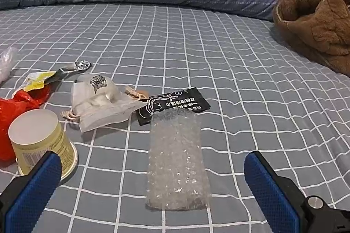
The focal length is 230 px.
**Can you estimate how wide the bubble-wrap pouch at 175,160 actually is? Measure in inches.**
2.8 in.

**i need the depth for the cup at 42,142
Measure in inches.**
8.5 in.

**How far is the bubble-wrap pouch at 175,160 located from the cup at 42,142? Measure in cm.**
16.4 cm.

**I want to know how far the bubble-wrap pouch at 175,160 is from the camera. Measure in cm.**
28.3 cm.

